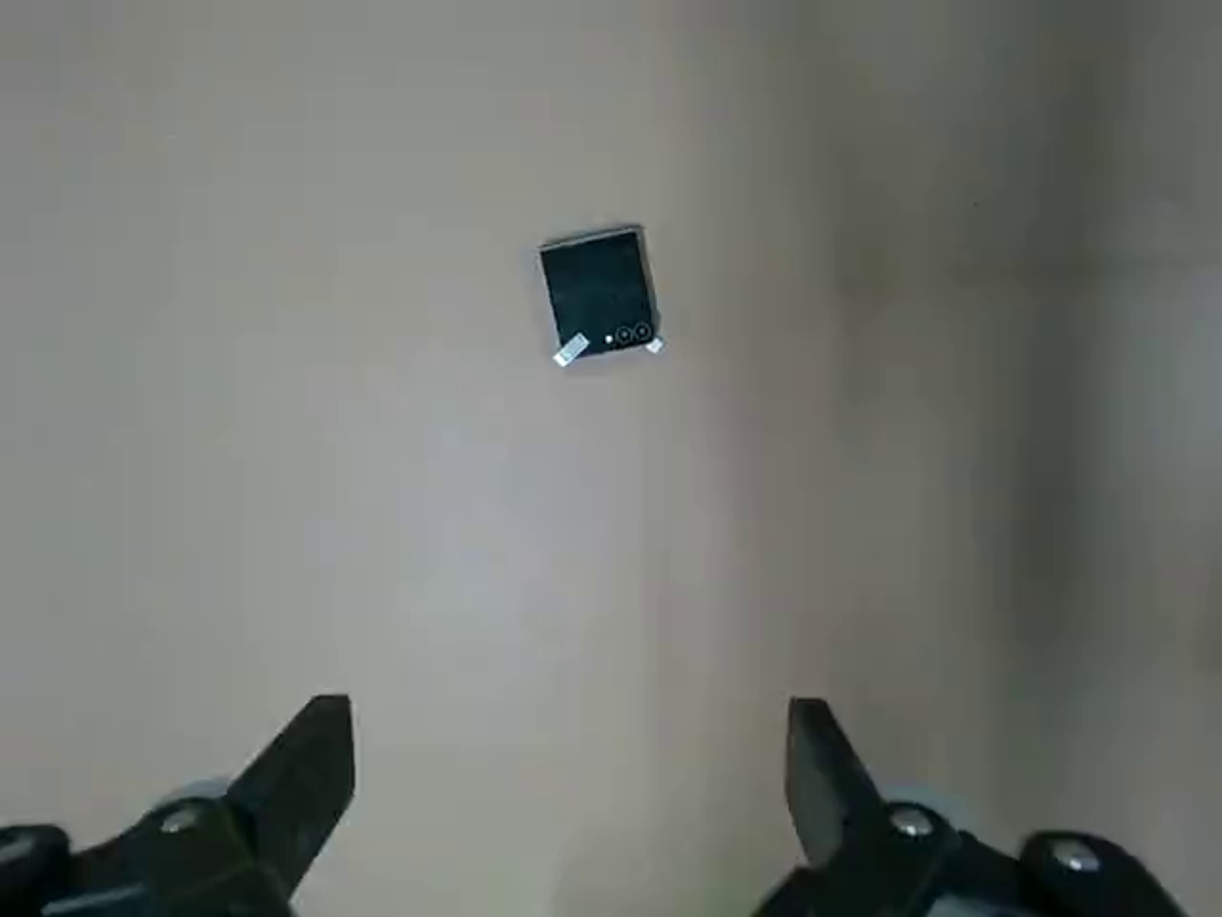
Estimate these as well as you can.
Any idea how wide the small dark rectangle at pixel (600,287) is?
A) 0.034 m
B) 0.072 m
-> B) 0.072 m
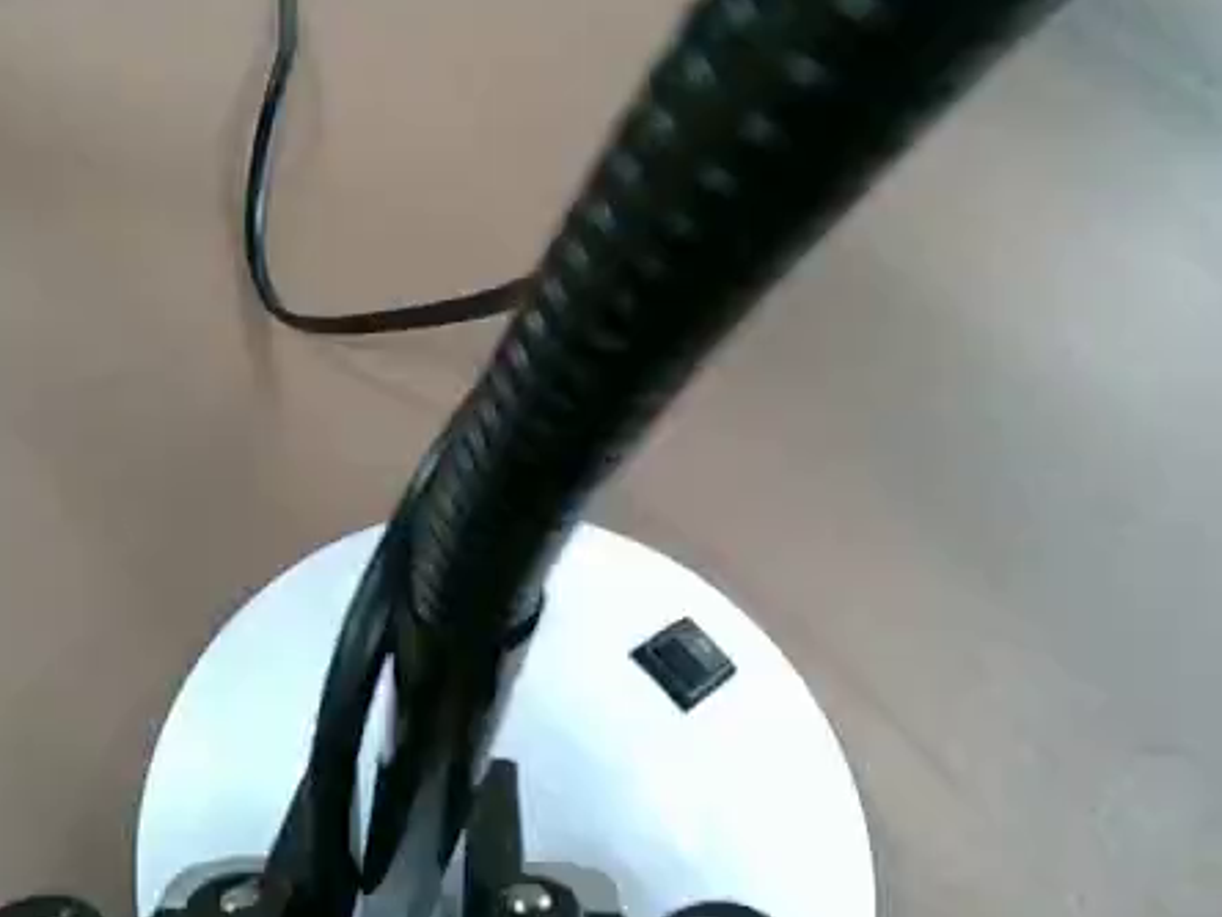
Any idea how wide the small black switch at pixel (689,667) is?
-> 0.016 m
